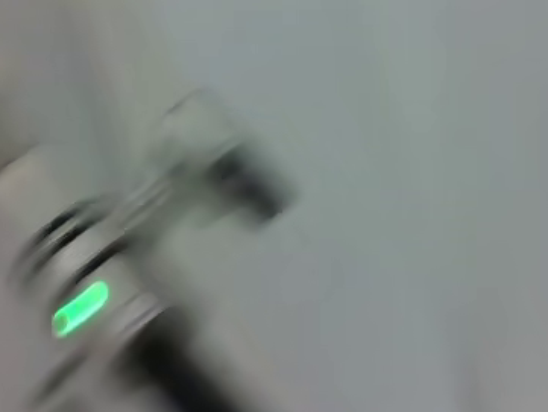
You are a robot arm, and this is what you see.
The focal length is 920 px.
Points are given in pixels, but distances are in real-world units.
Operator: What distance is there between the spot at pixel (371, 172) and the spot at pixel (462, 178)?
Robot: Just about 13.8 cm.
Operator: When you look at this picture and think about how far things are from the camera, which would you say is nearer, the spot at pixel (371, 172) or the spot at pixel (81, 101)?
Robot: It looks like the spot at pixel (371, 172) is nearer.
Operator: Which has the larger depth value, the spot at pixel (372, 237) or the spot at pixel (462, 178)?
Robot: The spot at pixel (372, 237), it's more distant.
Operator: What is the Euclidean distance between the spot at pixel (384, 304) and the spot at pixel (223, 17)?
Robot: Estimated: 36.4 cm.
